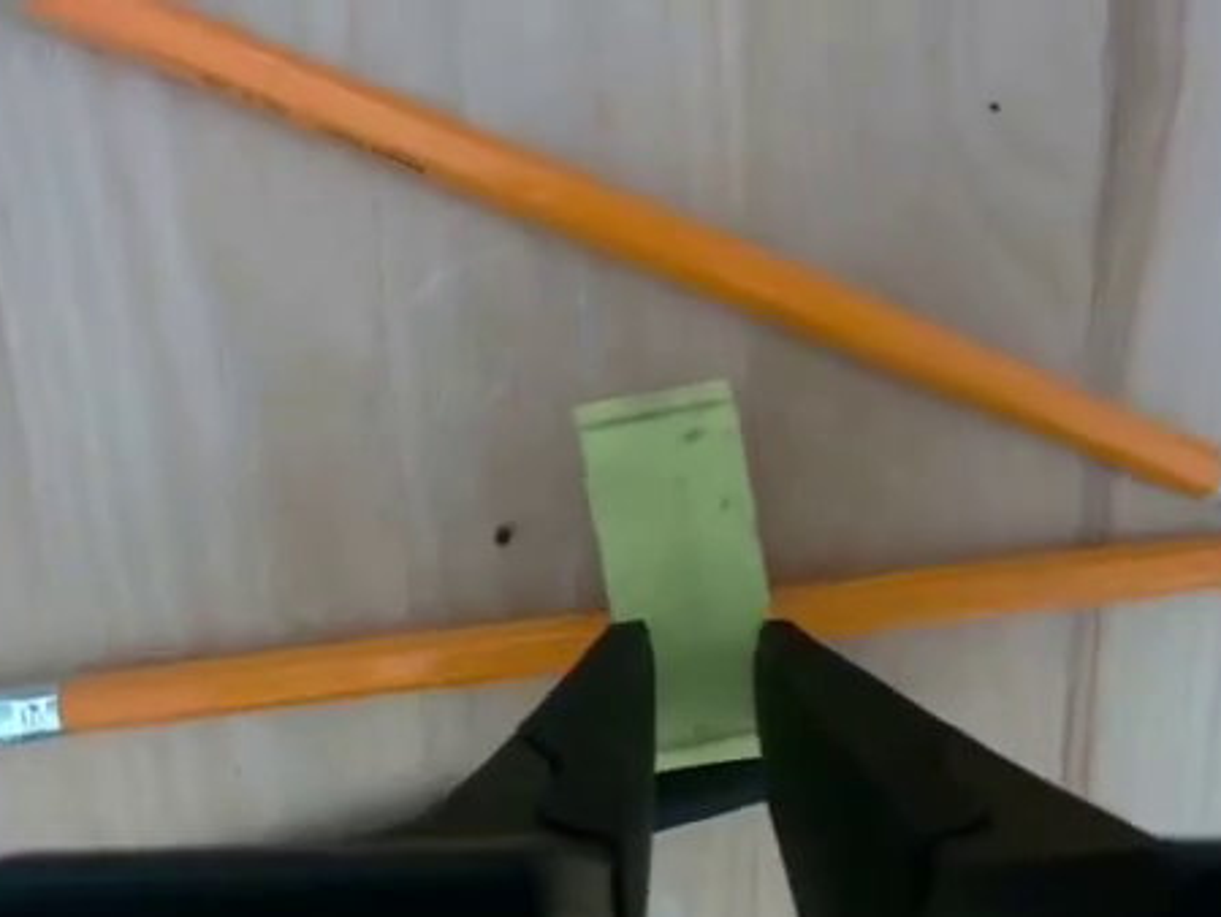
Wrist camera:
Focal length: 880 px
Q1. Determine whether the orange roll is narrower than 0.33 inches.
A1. This image doesn't seem to have an orange roll in it.

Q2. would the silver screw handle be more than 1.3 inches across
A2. The camera can't see the silver screw handle from here.

